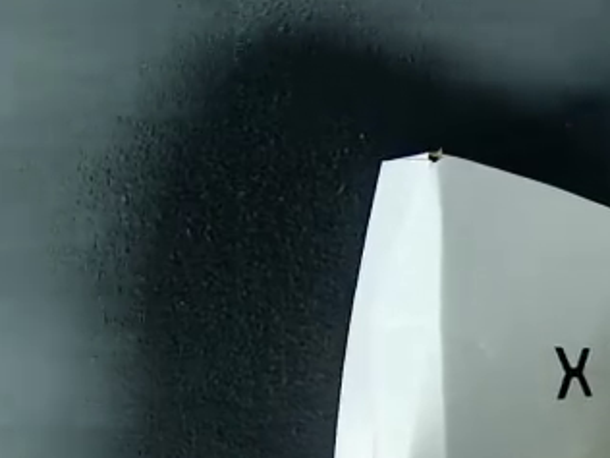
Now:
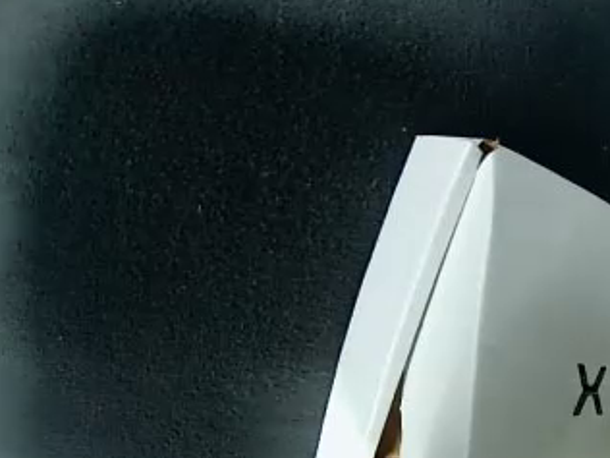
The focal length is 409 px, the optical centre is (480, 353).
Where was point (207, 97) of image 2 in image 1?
[183, 134]
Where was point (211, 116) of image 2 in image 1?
[189, 150]
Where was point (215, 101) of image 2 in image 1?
[190, 136]
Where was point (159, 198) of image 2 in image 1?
[152, 226]
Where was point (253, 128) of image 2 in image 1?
[227, 155]
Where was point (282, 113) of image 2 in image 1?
[250, 138]
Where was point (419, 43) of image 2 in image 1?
[364, 57]
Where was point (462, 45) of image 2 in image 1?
[405, 51]
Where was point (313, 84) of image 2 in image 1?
[274, 108]
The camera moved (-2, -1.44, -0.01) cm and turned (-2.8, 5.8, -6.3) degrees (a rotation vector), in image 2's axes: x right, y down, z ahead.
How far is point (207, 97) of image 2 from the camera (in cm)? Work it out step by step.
In image 1: (183, 134)
Lens distortion: too large to triangulate
Depth by eye: about 8.1 cm
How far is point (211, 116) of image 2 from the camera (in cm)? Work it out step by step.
In image 1: (189, 150)
Lens distortion: too large to triangulate
Depth by eye: about 8.5 cm
